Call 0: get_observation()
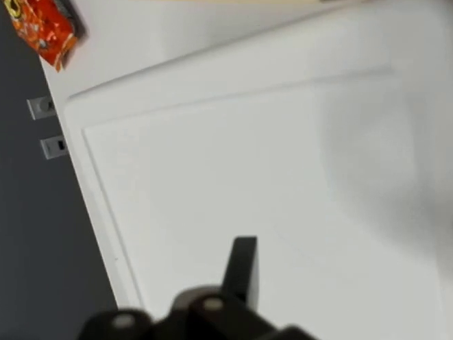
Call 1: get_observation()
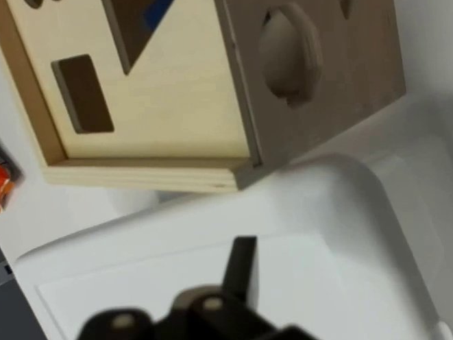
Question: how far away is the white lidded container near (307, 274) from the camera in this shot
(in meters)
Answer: 0.19

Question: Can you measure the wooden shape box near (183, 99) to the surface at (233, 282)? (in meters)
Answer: 0.09

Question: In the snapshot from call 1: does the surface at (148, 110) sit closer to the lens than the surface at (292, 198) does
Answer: no

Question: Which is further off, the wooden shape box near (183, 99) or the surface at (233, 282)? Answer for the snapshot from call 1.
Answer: wooden shape box near (183, 99)

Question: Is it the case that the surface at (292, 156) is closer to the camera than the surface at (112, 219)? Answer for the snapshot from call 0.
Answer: yes

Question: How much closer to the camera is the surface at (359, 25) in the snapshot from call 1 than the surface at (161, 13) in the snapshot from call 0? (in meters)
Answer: 0.26

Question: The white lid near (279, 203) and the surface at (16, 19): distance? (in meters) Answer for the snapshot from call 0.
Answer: 0.59

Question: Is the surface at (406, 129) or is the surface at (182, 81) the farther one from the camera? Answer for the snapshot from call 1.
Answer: surface at (406, 129)

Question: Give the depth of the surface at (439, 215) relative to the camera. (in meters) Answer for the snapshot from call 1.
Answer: 0.25

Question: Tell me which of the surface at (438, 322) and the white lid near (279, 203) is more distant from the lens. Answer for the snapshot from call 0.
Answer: white lid near (279, 203)

